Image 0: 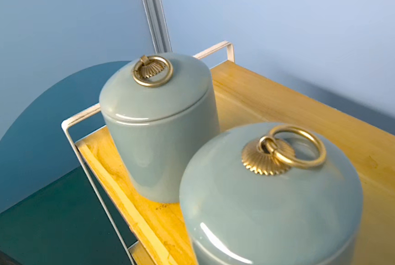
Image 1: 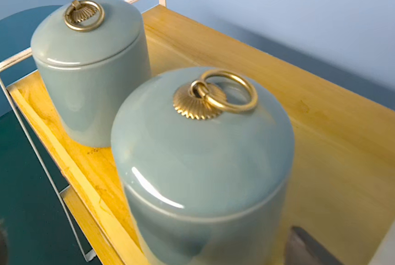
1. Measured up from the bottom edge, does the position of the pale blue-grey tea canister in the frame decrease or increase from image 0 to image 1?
increase
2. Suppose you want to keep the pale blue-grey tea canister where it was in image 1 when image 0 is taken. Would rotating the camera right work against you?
no
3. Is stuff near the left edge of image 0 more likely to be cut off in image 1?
yes
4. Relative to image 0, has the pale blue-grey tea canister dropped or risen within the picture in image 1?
risen
